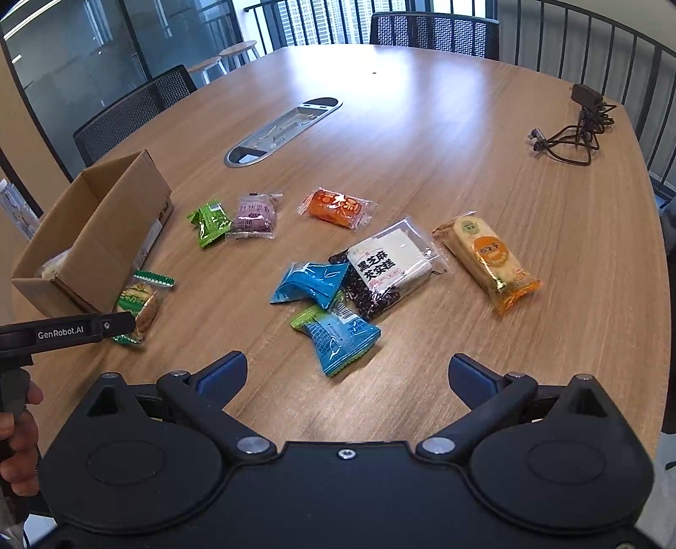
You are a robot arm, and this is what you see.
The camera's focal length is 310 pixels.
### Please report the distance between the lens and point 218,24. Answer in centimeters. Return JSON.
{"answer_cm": 170.9}

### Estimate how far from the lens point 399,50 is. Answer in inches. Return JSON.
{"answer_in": 28.9}

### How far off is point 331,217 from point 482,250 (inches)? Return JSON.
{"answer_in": 5.9}

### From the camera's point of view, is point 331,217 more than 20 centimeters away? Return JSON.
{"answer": true}

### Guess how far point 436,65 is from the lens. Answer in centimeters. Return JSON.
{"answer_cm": 61.7}

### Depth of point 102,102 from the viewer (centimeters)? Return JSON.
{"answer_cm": 135.8}

